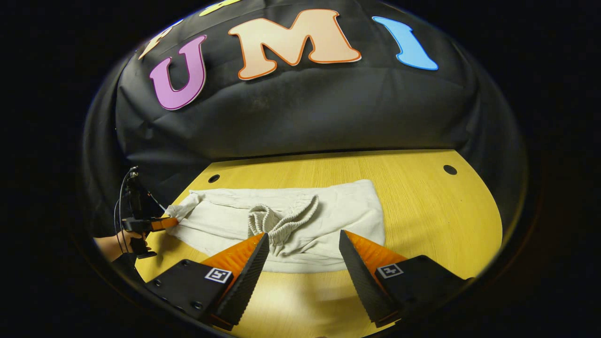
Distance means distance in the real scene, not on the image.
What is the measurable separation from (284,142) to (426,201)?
0.480 metres

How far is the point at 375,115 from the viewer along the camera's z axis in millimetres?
393

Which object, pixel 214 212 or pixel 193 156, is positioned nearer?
pixel 214 212

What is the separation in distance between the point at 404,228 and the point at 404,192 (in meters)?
0.122

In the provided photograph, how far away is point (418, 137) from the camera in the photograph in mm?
405

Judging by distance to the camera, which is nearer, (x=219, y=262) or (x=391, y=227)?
(x=219, y=262)

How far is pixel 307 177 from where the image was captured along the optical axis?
43.6 cm

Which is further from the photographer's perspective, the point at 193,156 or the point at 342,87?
the point at 193,156

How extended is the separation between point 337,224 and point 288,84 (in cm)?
42.1

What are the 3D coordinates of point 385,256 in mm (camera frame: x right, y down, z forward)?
(67, 75, 87)

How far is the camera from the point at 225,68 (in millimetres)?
303

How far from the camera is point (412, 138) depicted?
41.5 cm

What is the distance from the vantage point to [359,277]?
76mm

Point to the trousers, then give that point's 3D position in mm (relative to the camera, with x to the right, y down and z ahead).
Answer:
(328,211), at (55, 88, 286)

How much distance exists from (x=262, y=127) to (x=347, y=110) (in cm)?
28.2

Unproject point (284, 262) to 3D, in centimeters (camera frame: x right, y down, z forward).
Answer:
(-2.9, 18.2, 22.2)

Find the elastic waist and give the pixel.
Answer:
(281,218)

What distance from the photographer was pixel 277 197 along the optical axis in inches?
14.51

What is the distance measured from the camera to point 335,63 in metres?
0.297

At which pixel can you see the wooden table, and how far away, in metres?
(422, 211), 0.252 metres
